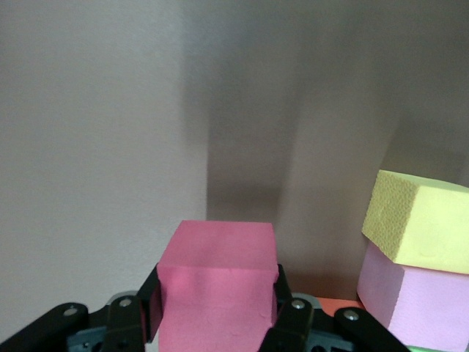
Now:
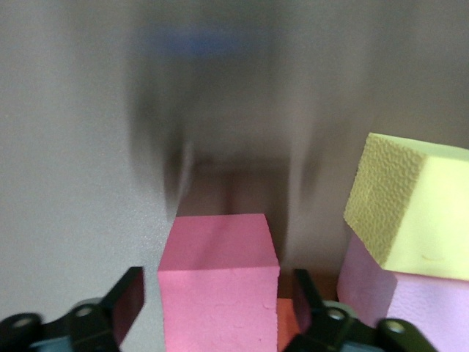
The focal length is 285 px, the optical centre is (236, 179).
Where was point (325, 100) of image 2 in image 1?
[348, 147]
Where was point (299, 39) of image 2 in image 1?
[331, 108]
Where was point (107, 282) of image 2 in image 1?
hidden
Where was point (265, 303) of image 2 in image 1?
moved
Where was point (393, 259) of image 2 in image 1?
[401, 255]
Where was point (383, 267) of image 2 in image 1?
[394, 261]
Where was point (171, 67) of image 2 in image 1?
[245, 124]
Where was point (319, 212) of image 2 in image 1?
[343, 227]
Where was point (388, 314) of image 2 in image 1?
[399, 296]
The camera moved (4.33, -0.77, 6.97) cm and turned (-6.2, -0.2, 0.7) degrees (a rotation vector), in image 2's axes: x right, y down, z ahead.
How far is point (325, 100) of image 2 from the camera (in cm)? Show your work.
Same point in image 1: (348, 147)
Lens distortion: small
With the camera's turn undone = (348, 147) rotated by (6.2, 0.2, -0.7) degrees = (351, 114)
Disparity in x = 351 − 325 = 26 px
Pixels from centre = 351 − 236 = 115 px
Depth = (focal length × move right − pixels from centre × move ahead) / disparity = (285 × 4.33 − 115 × 6.97) / 26 = (1234.05 − 801.55) / 26 = 432.5 / 26 = 16.6 cm
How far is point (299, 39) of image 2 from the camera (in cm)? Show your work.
Same point in image 1: (331, 108)
Lens distortion: small
With the camera's turn undone = (331, 108) rotated by (6.2, 0.2, -0.7) degrees = (334, 73)
Disparity in x = 334 − 299 = 35 px
Pixels from centre = 334 − 236 = 98 px
Depth = (focal length × move right − pixels from centre × move ahead) / disparity = (285 × 4.33 − 98 × 6.97) / 35 = (1234.05 − 683.06) / 35 = 550.99 / 35 = 15.7 cm
